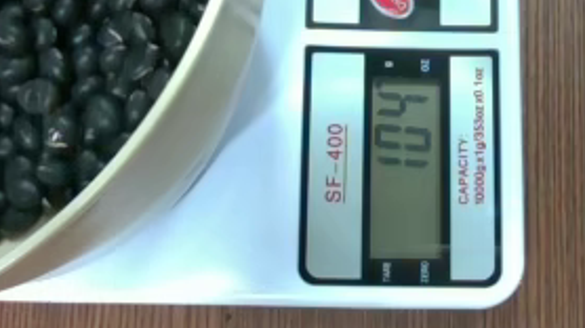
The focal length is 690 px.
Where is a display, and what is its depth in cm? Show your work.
Position in the image: (407, 99)
Endpoints: (407, 78), (407, 259)
Span in pixels = 259 - 78 = 181 px
Actual span: about 5.2 cm
Depth = focal length * actual span / span in pixels = 690 * 5.2 / 181 = 19.8 cm
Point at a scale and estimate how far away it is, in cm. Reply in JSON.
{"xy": [350, 209], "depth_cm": 19.1}
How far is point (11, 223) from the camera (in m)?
0.17
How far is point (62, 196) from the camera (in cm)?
16.9
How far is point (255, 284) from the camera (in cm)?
18.9
